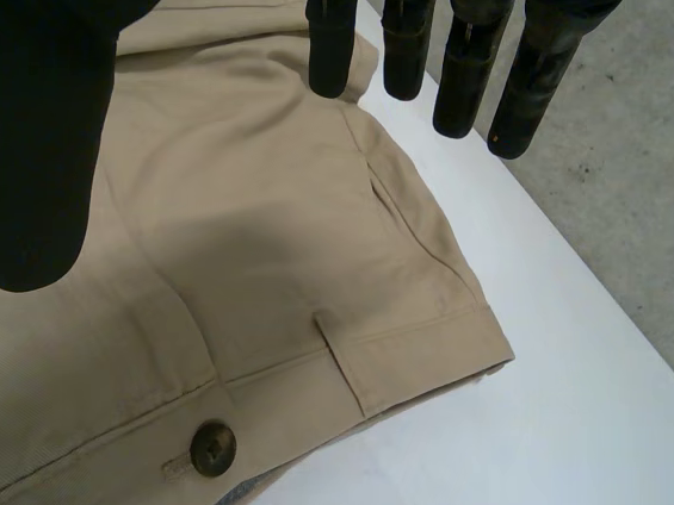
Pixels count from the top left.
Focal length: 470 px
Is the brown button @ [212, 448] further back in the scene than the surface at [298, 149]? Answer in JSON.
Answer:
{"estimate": false}
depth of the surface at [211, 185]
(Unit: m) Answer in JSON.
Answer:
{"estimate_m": 0.269}
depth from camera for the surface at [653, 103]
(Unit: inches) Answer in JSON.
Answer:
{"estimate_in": 23.2}
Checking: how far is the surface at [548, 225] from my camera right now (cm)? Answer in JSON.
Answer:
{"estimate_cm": 66.8}
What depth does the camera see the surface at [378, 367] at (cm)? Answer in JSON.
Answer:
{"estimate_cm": 26.8}
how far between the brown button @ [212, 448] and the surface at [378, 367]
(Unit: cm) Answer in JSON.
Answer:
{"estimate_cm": 11.0}
